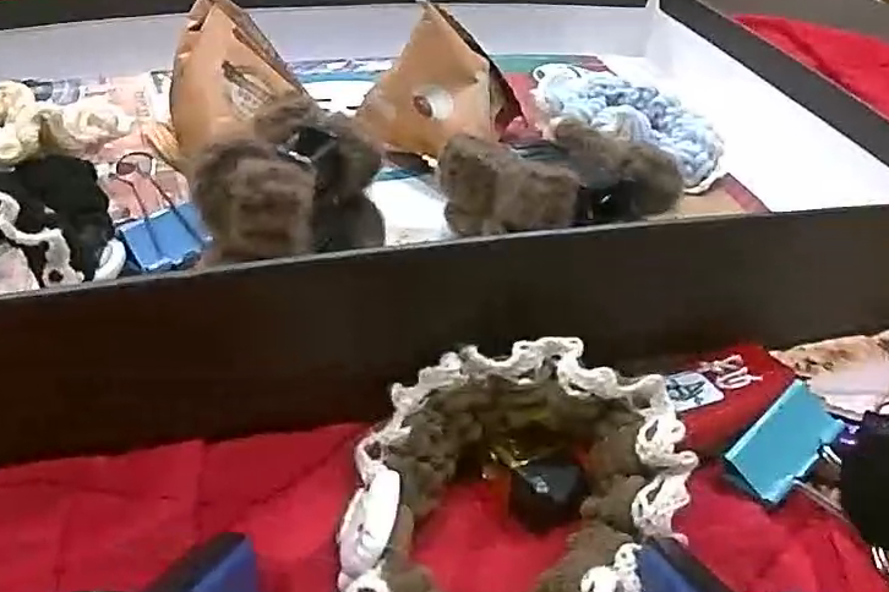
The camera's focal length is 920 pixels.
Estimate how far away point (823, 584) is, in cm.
17.5
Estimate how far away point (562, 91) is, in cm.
30.3
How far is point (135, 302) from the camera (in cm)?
16.3
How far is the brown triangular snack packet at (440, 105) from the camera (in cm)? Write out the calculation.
True size ~ 4.0 cm
Endpoints: (414, 153), (476, 43)
Size in the image = sqrt((476 - 414)**2 + (153 - 43)**2) = 126 px
Distance = focal length * true size / size in the image = 920 * 4.0 / 126 = 29.2 cm
